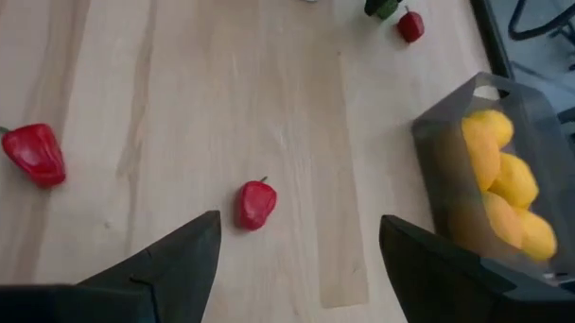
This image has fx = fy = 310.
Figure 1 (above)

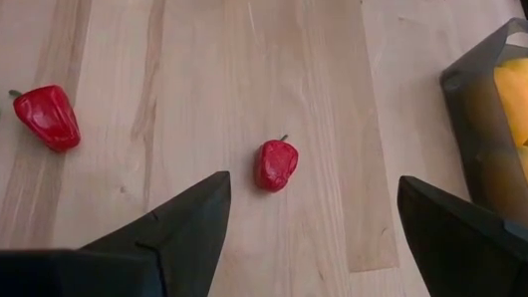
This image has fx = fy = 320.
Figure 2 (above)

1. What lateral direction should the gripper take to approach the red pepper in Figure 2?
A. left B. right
A
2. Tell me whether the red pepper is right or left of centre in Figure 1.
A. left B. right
A
